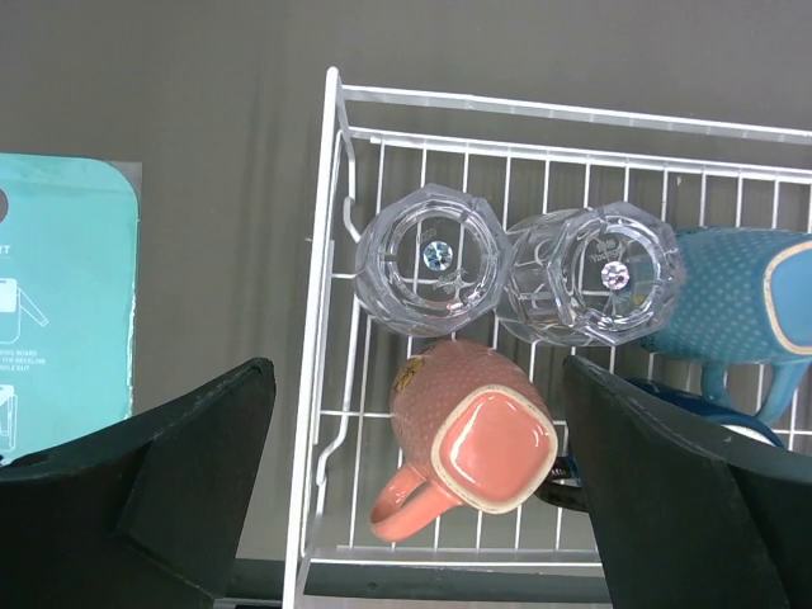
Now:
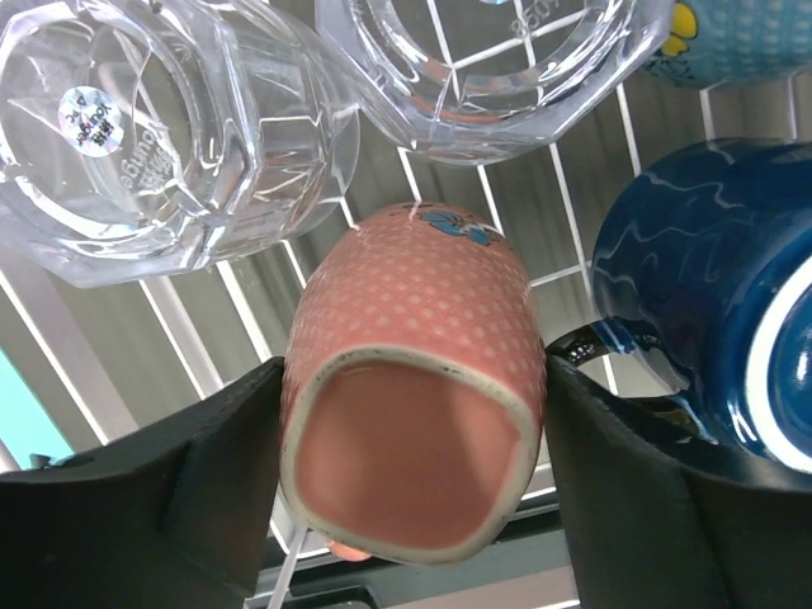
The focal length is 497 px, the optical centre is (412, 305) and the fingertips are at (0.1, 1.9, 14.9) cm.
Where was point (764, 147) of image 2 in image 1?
[673, 389]
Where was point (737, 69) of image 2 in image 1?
[674, 349]
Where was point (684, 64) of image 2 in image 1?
[652, 337]
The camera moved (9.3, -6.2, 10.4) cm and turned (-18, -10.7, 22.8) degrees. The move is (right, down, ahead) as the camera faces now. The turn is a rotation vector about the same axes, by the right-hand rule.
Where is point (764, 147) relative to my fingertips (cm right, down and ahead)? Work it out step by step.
In image 1: (673, 389)
Lens distortion: small
Corrected for the turn = (673, 389) rotated by (18, 10.7, -22.8) degrees = (797, 89)
Disparity in y = 89 - 147 = -58 px
Pixels from centre = 89 - 305 = -216 px
Depth = (focal length * move down - pixels from centre * move ahead) / disparity = (497 * (-6.2) - (-216) * 10.4) / (-58) = (-3081.4 - (-2246.4)) / (-58) = -835 / (-58) = 14.4 cm
Right of the camera: about 10.4 cm
Down from the camera: about -4.6 cm
From the fingertips = (right, down, depth) - fingertips = (10.4, -4.6, 14.4) - (0.1, 1.9, 14.9) = (10.3, -6.5, -0.5) cm
Would the fingertips close on that exact spot? no
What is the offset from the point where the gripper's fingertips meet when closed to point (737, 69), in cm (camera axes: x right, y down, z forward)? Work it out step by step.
In image 1: (674, 349)
Lens distortion: small
Corrected for the turn = (674, 349) rotated by (18, 10.7, -22.8) degrees = (788, 41)
Disparity in x = 788 - 737 = 51 px
Pixels from centre = 788 - 412 = 376 px
Depth = (focal length * move right - pixels from centre * move ahead) / disparity = (497 * 9.3 - 376 * 10.4) / 51 = (4622.1 - 3910.4) / 51 = 711.7 / 51 = 14.0 cm
Right of the camera = (x - centre x) * depth / focal length = (737 - 412) * 14.0 / 497 = 9.2 cm
Down from the camera = (y - centre y) * depth / focal length = (69 - 305) * 14.0 / 497 = -6.6 cm
From the fingertips = (right, down, depth) - fingertips = (9.2, -6.6, 14.0) - (0.1, 1.9, 14.9) = (9.1, -8.5, -0.9) cm
Would the fingertips close on that exact spot? no
